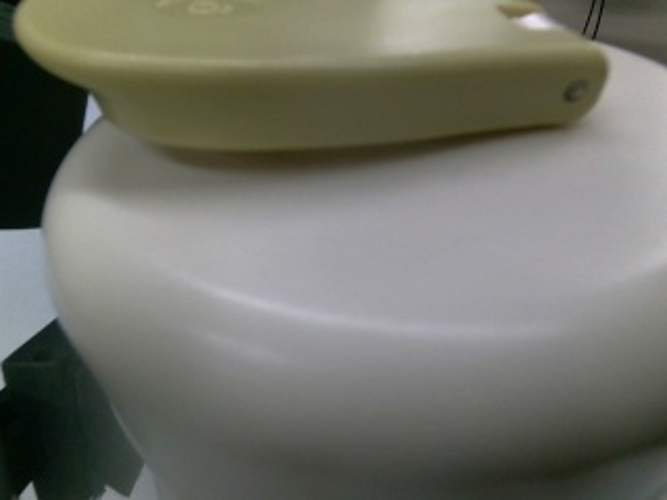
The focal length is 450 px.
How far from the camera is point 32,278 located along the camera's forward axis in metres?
0.207

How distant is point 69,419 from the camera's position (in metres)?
0.063

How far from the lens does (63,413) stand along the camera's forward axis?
62 mm

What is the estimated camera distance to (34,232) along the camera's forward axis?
23.4 centimetres

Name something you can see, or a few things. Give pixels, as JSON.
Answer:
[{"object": "lid", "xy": [397, 313]}]

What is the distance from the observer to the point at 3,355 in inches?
6.86

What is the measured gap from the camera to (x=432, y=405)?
0.132 ft

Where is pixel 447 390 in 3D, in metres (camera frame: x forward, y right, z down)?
(0.040, 0.010, 0.013)

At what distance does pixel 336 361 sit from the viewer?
0.041 meters

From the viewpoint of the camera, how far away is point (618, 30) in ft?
3.617
